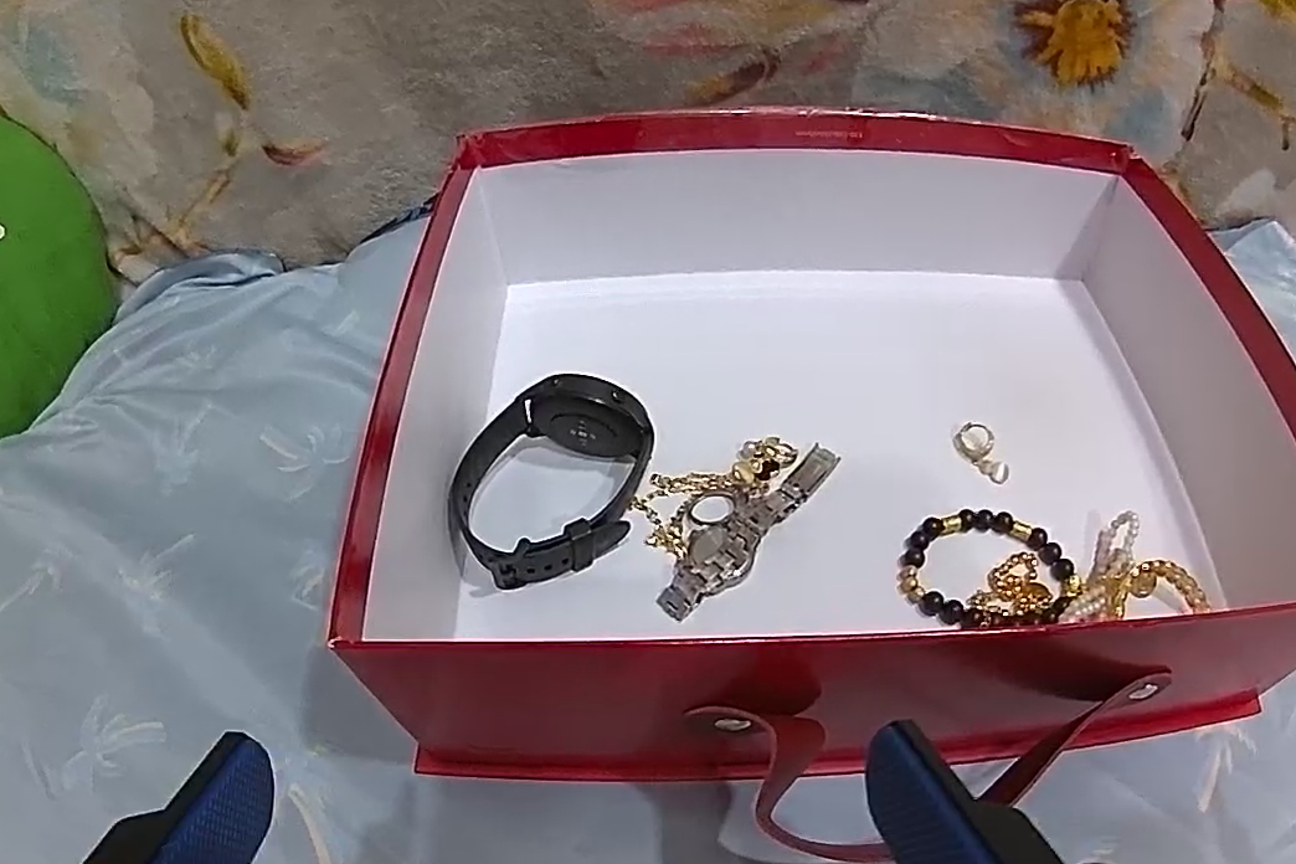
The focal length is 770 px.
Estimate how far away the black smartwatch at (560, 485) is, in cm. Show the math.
Real size ≈ 6.6 cm
Edge pixels: (496, 417), (616, 545)
Size in the image = √((616 − 496)² + (545 − 417)²) = 175 px
Depth = focal length × real size / size in the image = 770 × 6.6 / 175 = 29.0 cm
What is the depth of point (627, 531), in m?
0.27
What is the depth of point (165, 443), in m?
0.37
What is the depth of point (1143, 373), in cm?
28.4
